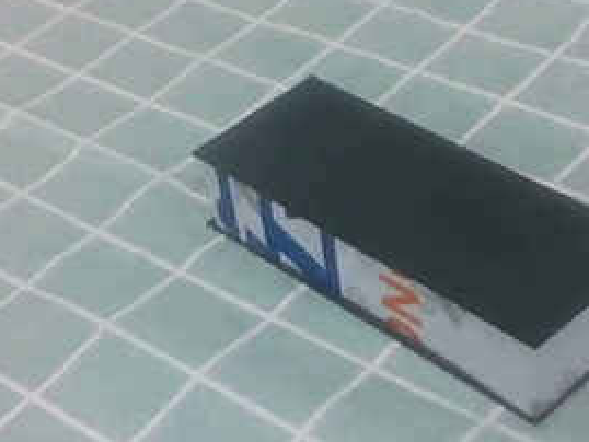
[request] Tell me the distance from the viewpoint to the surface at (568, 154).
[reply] about 20.2 inches
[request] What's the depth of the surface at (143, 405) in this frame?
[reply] about 17.4 inches
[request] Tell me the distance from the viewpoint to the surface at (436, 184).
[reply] about 18.0 inches
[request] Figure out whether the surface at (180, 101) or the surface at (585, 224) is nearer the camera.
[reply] the surface at (585, 224)
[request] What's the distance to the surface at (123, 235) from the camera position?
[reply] about 20.3 inches
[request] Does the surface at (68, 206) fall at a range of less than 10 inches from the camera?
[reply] no
